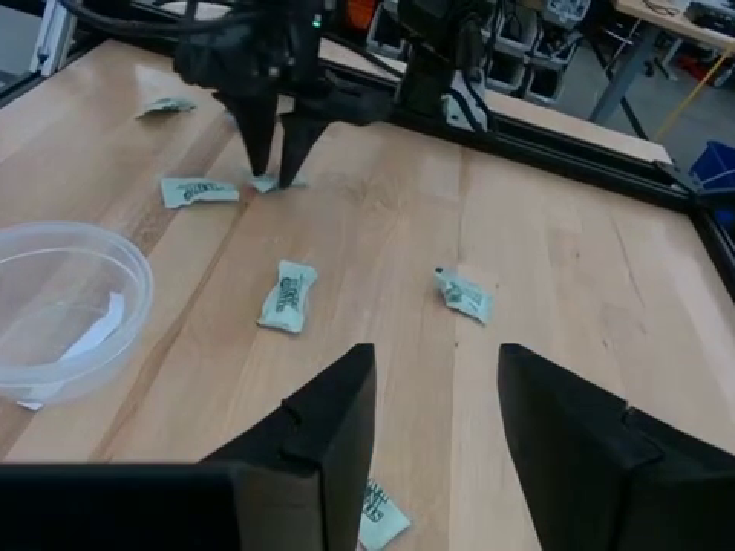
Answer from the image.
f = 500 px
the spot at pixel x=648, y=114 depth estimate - 2968 millimeters.
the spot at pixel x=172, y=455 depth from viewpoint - 271 millimeters.
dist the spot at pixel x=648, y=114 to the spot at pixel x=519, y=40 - 1555 millimeters.
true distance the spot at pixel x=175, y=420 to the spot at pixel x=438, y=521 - 160 millimeters.
